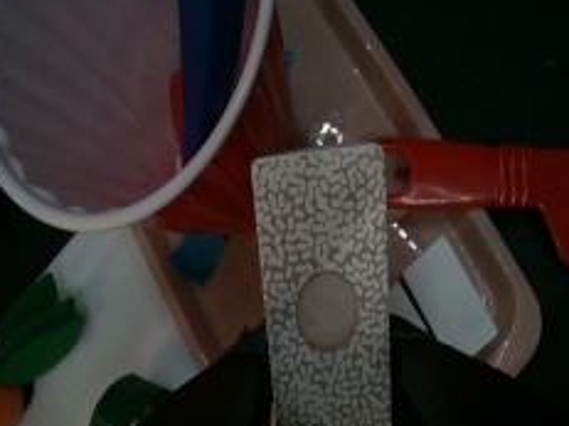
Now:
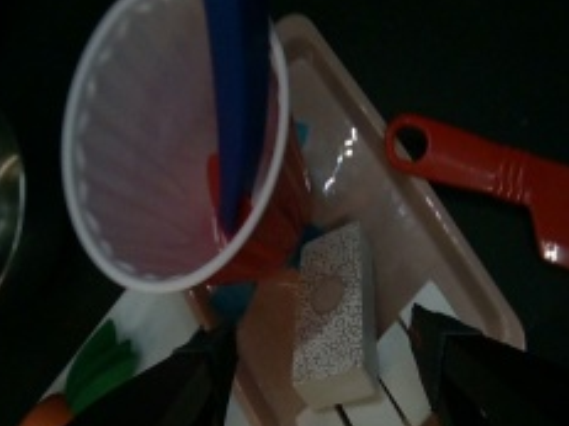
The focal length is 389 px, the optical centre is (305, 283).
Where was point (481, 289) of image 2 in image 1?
[492, 258]
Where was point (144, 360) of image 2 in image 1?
[91, 325]
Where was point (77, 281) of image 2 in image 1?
[12, 227]
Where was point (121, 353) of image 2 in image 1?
[63, 314]
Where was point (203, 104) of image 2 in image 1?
[163, 2]
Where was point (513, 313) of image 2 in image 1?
[528, 288]
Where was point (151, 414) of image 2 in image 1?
on the gripper
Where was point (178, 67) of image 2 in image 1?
out of view
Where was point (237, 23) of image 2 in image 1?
out of view
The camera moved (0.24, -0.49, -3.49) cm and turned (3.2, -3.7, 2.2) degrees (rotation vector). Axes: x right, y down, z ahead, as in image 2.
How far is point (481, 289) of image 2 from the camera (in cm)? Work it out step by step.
Same point in image 1: (492, 258)
Lens distortion: small
Corrected for the turn = (492, 258) rotated by (-3.2, 3.7, -2.2) degrees = (523, 271)
Disparity in x = 523 − 481 = 42 px
Pixels from centre = 523 − 305 = 218 px
Depth = (focal length × move right − pixels from centre × move ahead) ÷ disparity = (389 × 0.24 − 218 × (-3.49)) ÷ 42 = (93.36 − (-760.82)) ÷ 42 = 854.18 ÷ 42 = 20.3 cm
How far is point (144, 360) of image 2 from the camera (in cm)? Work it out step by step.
Same point in image 1: (91, 325)
Lens distortion: small, but non-square pixels can throw off triangulation
Depth ≈ 26.0 cm
